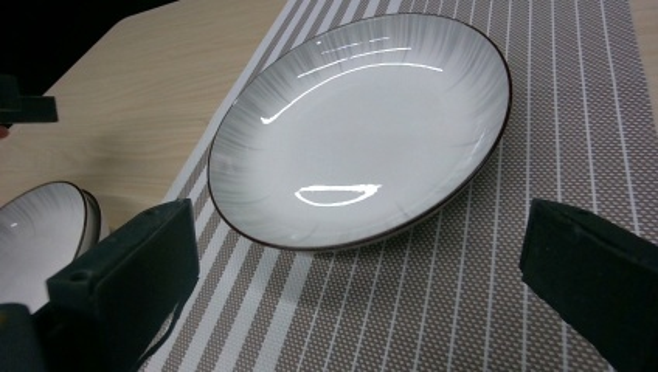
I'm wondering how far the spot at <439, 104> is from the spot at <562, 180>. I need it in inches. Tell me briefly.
About 3.1 inches.
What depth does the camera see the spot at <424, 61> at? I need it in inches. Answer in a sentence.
That's 8.8 inches.
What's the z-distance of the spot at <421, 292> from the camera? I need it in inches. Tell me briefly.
6.1 inches, roughly.
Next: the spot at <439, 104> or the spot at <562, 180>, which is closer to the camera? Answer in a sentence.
Pretty sure it's the spot at <562, 180>.
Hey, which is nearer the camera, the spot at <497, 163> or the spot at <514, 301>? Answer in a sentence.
The spot at <514, 301> is closer.
